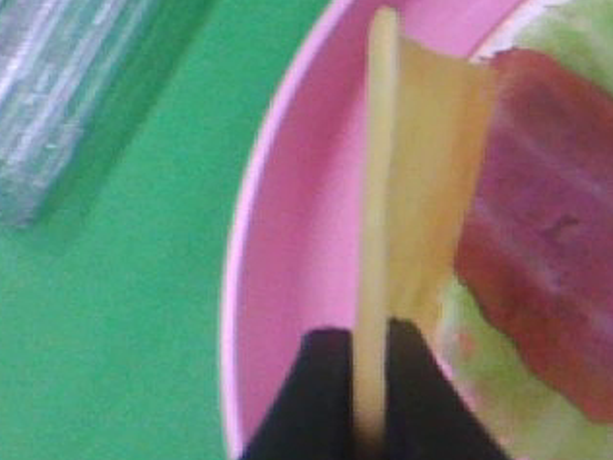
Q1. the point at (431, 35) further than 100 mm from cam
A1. yes

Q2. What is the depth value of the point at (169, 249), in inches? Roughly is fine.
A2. approx. 10 in

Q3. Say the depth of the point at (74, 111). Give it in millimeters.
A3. approx. 256 mm

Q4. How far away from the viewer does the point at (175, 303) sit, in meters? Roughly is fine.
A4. approx. 0.25 m

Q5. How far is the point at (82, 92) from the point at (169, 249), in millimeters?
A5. approx. 48 mm

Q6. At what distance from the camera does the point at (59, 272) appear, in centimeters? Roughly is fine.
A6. approx. 26 cm

